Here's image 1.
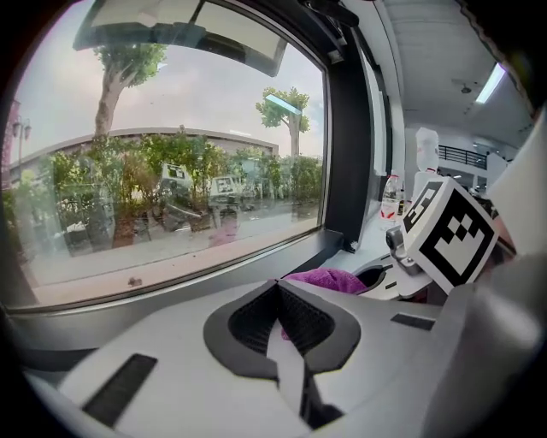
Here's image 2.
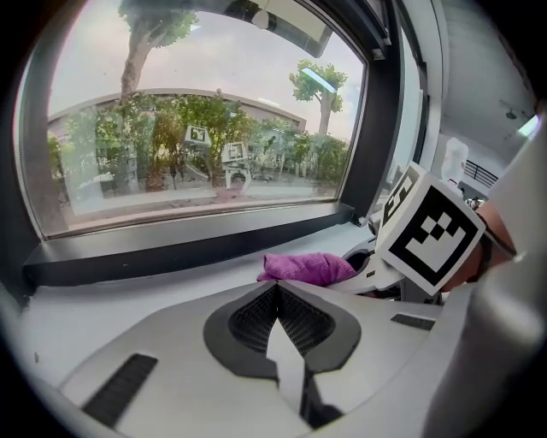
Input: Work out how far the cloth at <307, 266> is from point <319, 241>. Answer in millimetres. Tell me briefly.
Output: Close to 157 millimetres.
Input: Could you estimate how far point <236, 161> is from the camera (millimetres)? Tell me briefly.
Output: Point <236, 161> sits about 236 millimetres away.
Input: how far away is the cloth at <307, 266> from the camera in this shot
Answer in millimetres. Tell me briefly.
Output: About 158 millimetres.
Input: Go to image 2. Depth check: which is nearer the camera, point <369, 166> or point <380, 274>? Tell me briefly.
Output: The nearer one is point <380, 274>.
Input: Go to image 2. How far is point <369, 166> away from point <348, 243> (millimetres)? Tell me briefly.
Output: My estimate is 264 millimetres.
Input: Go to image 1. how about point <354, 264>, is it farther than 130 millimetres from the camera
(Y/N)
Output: Y.
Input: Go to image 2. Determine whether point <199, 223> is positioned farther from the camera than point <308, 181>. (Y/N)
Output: N.
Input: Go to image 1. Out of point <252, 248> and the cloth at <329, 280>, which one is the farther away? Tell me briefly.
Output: Probably point <252, 248>.
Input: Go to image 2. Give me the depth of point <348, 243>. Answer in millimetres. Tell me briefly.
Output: Looks like 313 millimetres.
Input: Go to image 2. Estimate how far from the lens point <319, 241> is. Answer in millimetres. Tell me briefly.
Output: Point <319, 241> sits about 300 millimetres away.
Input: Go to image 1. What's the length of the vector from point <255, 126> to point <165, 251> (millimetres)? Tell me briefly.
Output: Somewhere around 262 millimetres.
